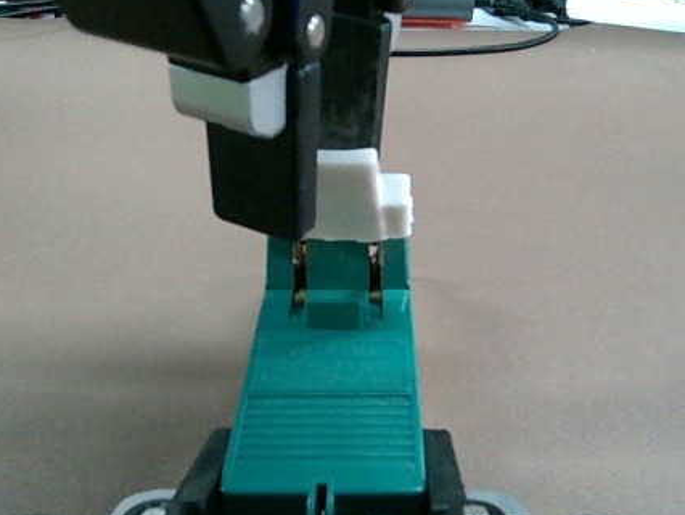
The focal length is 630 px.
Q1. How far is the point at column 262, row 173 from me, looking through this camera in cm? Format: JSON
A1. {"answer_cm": 13.7}

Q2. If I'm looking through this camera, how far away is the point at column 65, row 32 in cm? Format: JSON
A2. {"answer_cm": 56.5}

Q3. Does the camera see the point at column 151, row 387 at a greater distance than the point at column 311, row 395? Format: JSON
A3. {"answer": true}

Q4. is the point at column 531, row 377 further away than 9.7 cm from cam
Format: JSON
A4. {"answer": true}

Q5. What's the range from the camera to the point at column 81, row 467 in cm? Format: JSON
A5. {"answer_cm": 17.2}

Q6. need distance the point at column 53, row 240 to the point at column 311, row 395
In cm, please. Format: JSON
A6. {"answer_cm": 17.3}

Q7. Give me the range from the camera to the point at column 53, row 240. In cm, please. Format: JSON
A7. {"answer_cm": 27.1}

